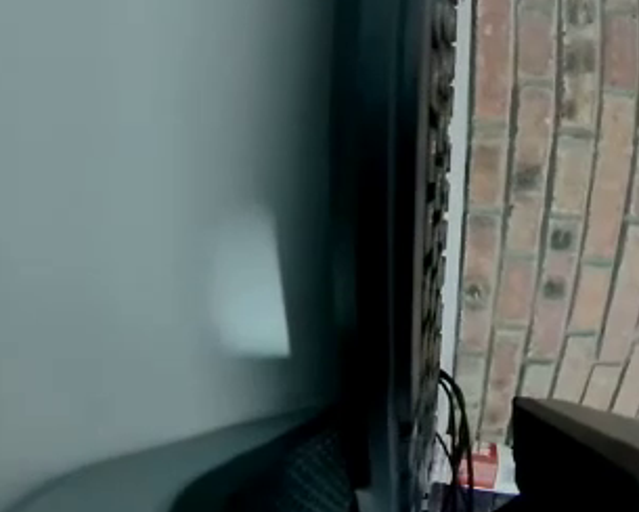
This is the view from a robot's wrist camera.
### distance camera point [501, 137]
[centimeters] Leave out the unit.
37.7

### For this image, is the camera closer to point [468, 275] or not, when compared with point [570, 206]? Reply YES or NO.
NO

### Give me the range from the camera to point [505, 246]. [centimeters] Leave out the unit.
41.4

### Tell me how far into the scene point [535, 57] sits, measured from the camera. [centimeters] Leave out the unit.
32.2

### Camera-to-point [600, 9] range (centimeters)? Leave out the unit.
25.1

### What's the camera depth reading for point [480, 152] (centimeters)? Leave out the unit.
39.9

